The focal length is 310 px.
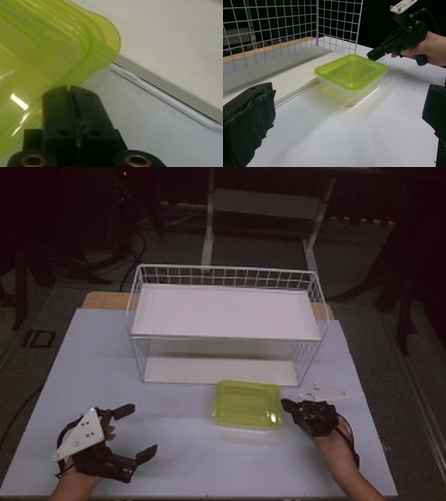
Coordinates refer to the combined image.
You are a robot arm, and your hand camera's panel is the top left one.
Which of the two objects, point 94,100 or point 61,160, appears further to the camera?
point 94,100

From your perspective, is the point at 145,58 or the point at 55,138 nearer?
the point at 55,138

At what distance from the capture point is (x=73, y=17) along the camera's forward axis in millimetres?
186

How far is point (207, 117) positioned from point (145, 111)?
3.1cm

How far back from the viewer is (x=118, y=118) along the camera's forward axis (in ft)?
0.56

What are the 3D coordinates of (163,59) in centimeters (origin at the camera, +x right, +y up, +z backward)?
(2.7, 1.3, -18.1)

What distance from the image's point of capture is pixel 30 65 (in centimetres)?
17.3

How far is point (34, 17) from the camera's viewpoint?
0.19 metres

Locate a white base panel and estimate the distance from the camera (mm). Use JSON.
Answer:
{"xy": [191, 37], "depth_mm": 195}

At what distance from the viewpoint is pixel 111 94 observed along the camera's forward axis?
178mm

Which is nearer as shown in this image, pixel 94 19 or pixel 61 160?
pixel 61 160

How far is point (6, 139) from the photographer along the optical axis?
134 mm

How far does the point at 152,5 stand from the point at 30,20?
3.05 inches

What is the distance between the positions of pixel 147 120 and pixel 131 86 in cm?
2.3

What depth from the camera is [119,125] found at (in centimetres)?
16.8

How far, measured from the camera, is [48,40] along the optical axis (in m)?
0.18

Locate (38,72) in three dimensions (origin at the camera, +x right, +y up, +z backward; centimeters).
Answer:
(-4.2, 0.7, -17.1)

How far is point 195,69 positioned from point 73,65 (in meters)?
0.07
